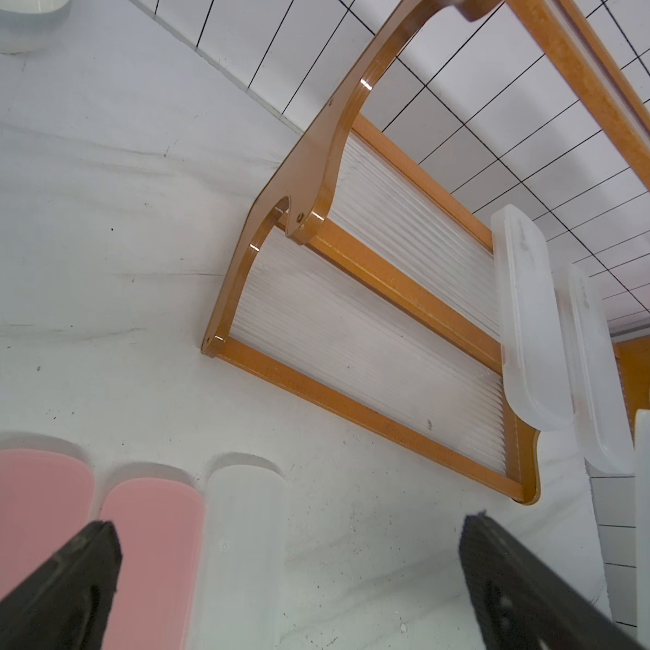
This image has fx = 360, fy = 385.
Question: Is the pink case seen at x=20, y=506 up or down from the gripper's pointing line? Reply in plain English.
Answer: It's down.

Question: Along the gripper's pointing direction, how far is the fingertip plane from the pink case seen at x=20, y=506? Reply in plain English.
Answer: Close to 4.0 inches.

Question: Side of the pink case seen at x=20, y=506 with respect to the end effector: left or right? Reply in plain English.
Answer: Left, judging by the image.

